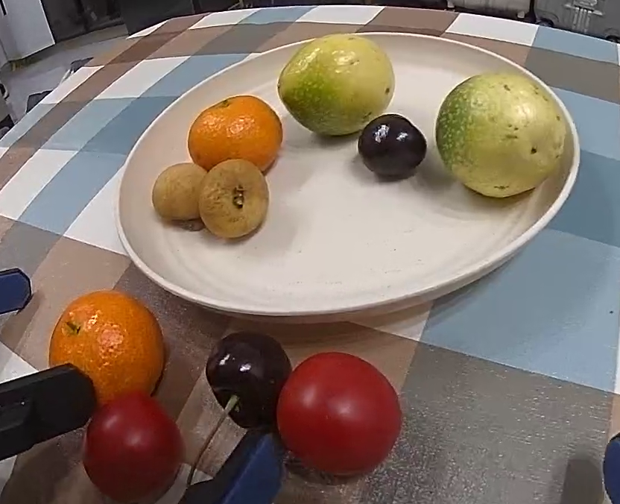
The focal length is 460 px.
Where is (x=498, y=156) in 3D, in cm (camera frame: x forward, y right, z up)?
(15.6, 6.7, 3.7)

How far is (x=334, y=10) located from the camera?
1.328 feet

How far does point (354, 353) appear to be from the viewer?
0.155 m

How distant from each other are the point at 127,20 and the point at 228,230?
2613mm

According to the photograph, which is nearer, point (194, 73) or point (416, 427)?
point (416, 427)

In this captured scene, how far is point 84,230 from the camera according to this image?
24.1 centimetres

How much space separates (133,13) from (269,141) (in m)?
2.526

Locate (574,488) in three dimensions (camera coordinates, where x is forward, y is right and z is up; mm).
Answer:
(105, 75, -70)

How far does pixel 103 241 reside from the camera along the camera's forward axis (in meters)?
0.229

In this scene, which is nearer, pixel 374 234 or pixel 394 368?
pixel 394 368

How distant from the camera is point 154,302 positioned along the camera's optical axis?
191mm

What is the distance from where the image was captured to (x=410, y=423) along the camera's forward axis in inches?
5.22

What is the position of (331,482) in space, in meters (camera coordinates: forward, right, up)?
(0.126, 0.004, -0.068)

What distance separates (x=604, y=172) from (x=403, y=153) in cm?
10.5

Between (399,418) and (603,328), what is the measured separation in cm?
8.6

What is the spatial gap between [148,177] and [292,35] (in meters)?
0.219

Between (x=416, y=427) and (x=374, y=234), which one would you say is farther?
(x=374, y=234)

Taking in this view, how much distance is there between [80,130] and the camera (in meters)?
0.339

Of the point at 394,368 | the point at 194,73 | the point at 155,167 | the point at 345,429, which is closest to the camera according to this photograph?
the point at 345,429

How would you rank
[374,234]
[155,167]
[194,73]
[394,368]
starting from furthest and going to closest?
1. [194,73]
2. [155,167]
3. [374,234]
4. [394,368]

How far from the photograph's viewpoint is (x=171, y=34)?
457 millimetres

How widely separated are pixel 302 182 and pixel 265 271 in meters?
0.054

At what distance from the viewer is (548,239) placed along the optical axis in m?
0.170
